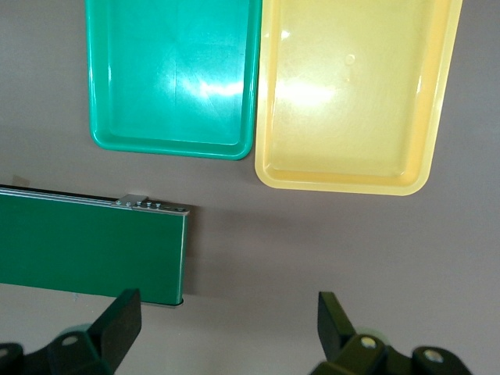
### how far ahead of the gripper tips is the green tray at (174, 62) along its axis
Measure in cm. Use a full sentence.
Along the gripper's pointing direction, the green tray at (174, 62) lies ahead of the fingertips by 32.5 cm.

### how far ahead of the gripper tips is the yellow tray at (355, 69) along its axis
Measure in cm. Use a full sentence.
Along the gripper's pointing direction, the yellow tray at (355, 69) lies ahead of the fingertips by 31.1 cm.

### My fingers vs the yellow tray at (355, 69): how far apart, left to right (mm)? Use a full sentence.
Compared with the fingertips, the yellow tray at (355, 69) sits off to the side by 168 mm to the right.

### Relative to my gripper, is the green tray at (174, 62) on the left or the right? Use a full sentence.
Relative to the end effector, the green tray at (174, 62) falls on the left.

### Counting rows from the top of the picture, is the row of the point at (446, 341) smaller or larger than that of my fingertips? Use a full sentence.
The row number is larger for the point at (446, 341).

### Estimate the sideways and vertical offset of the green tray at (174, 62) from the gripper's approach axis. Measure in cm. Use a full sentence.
The in-plane displacement from the gripper axis to the green tray at (174, 62) amounts to 10.5 cm to the left and 21.6 cm up.

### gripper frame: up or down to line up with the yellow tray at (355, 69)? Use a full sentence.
For pointing at the yellow tray at (355, 69), the required vertical shift in the tool frame is up.

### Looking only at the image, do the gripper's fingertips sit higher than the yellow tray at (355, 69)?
No.

